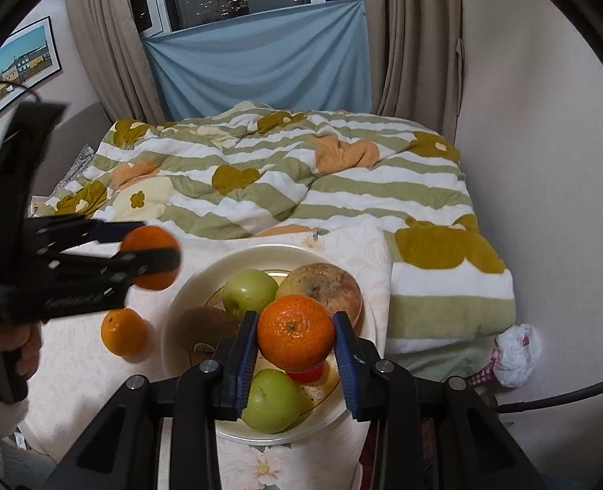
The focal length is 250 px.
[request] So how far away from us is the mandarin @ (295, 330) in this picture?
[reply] Estimated at 3.8 in.
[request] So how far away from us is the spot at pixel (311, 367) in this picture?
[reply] Estimated at 3.9 in.
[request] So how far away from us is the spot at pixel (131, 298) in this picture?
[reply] Estimated at 10.9 in.
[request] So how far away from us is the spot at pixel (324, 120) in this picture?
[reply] Estimated at 37.6 in.
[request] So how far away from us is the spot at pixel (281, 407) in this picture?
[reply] Estimated at 5.8 in.
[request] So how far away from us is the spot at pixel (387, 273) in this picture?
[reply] Estimated at 10.2 in.
